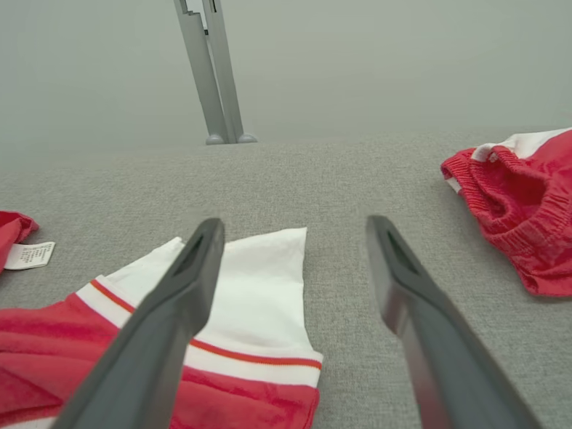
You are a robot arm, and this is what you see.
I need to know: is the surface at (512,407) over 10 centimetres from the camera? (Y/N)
N.
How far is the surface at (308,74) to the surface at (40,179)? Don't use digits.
Forty-five centimetres.
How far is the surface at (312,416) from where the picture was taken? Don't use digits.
Sixteen centimetres.
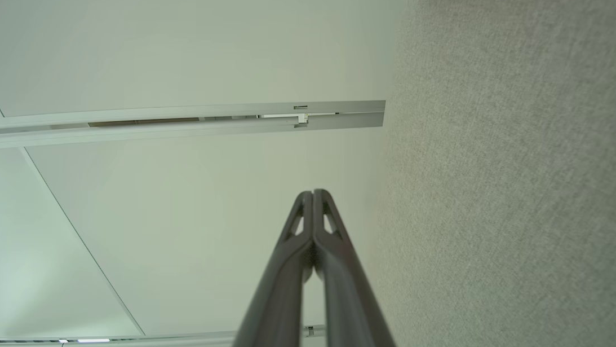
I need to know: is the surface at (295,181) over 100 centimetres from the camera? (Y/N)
N.
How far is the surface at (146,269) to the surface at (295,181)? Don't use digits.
Sixty-seven centimetres.
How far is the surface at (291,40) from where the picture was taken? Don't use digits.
Sixty-two centimetres.
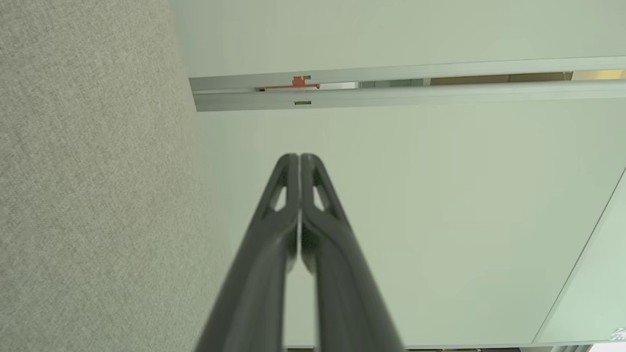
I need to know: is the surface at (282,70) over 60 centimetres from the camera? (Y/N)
Y.
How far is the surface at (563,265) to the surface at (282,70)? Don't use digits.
Ninety-five centimetres.
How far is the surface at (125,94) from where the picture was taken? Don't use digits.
Twenty-five centimetres.
